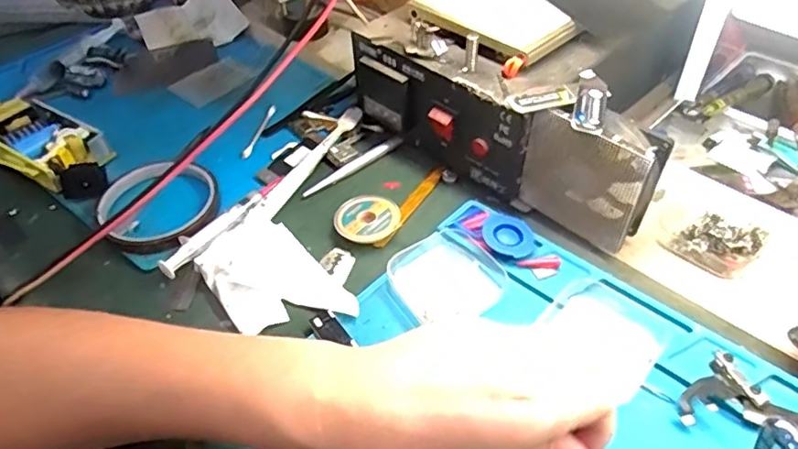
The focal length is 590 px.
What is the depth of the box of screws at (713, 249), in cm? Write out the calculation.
Edge pixels: (658, 243), (768, 233)
Actual size ≈ 7.4 cm
Size in the image = √((768 - 658)² + (243 - 233)²) = 110 px
Distance from the camera = focal length · actual size / size in the image = 590 · 7.4 / 110 = 39.7 cm
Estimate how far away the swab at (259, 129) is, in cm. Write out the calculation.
Edge pixels: (275, 105), (242, 159)
Actual size ≈ 5.4 cm
Size in the image = √((275 - 242)² + (159 - 105)²) = 63 px
Distance from the camera = focal length · actual size / size in the image = 590 · 5.4 / 63 = 50.6 cm
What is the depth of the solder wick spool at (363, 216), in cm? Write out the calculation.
Edge pixels: (332, 219), (401, 219)
Actual size ≈ 4.9 cm
Size in the image = 401 - 332 = 69 px
Distance from the camera = focal length · actual size / size in the image = 590 · 4.9 / 69 = 41.9 cm
